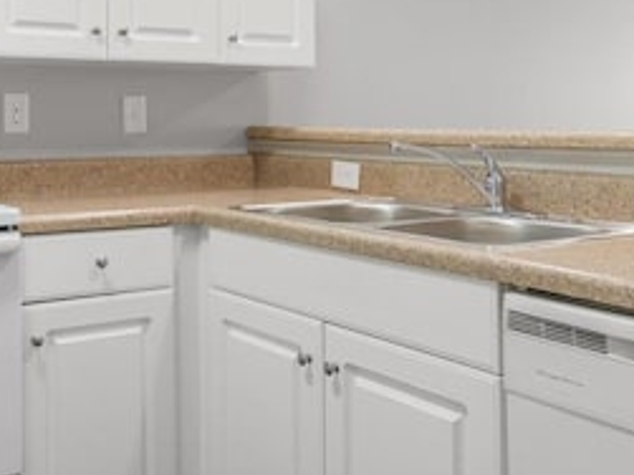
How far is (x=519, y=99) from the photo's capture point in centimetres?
398

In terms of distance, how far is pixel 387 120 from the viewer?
3.54 m

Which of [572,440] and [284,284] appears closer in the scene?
[572,440]

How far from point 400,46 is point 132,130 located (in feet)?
4.04

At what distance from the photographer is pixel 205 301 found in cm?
226

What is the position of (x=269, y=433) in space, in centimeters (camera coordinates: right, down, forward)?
(-12, 43, 207)

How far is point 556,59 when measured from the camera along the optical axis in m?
4.10

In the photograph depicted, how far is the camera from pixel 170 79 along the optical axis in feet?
9.59

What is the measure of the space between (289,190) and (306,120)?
1.61 feet

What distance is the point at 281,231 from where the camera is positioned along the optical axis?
6.50ft

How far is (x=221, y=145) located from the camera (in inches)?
122

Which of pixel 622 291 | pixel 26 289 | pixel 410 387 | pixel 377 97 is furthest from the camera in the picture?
pixel 377 97

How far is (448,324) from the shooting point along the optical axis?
63.3 inches

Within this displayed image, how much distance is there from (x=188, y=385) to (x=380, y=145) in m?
0.88

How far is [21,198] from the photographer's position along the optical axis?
8.31 feet

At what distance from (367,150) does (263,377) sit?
875 mm

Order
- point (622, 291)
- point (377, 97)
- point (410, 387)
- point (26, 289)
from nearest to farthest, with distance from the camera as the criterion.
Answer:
point (622, 291) < point (410, 387) < point (26, 289) < point (377, 97)

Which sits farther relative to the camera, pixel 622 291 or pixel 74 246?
pixel 74 246

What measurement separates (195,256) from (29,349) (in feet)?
1.58

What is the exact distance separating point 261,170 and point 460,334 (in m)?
1.66

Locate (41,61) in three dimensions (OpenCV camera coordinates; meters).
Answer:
(-0.79, -0.50, 2.44)

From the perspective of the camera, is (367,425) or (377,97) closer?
(367,425)

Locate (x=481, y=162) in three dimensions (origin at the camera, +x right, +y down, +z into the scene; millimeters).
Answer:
(396, -191, 2307)
